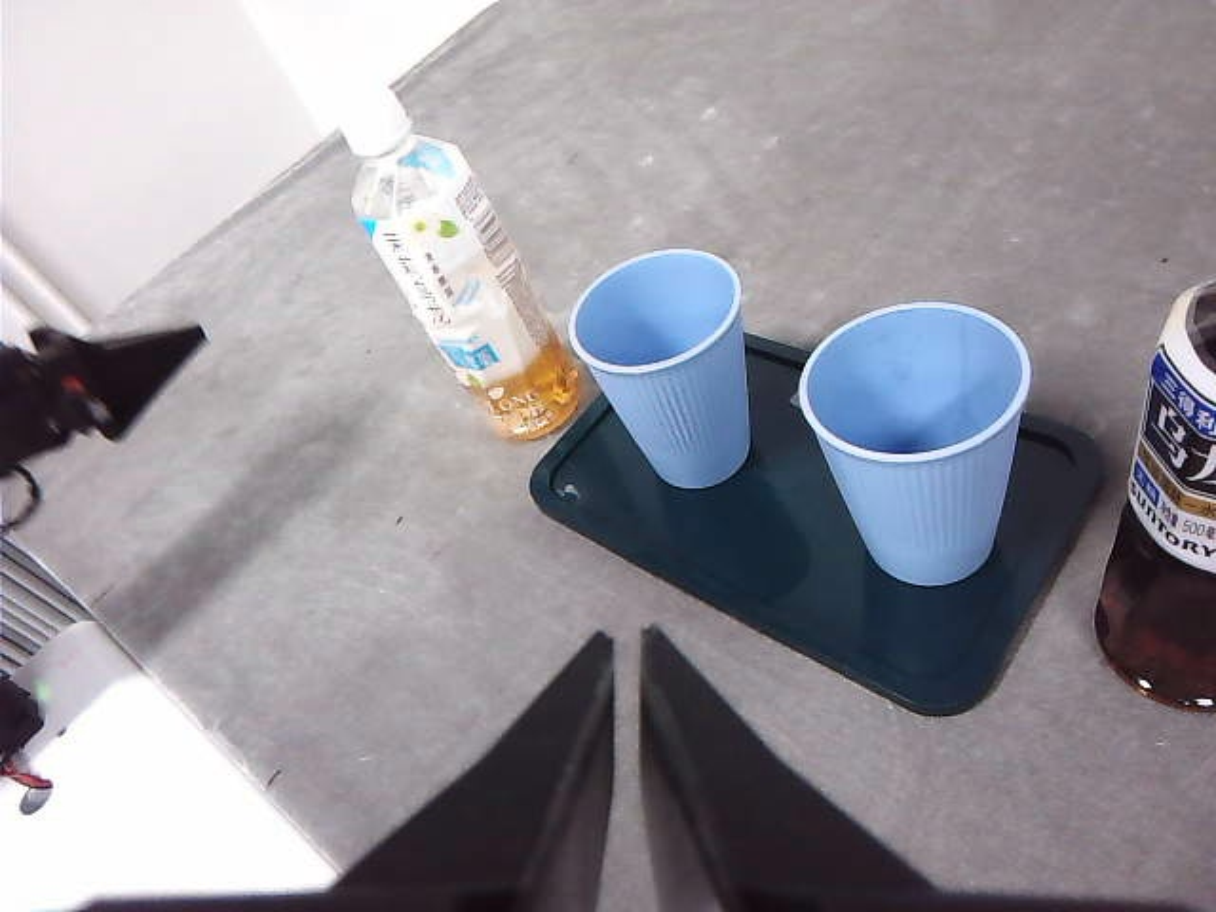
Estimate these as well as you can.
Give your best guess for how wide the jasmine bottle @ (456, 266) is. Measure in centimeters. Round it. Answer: 6 cm
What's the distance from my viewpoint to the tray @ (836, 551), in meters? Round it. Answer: 0.41 m
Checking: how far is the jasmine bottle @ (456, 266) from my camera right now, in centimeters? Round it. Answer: 44 cm
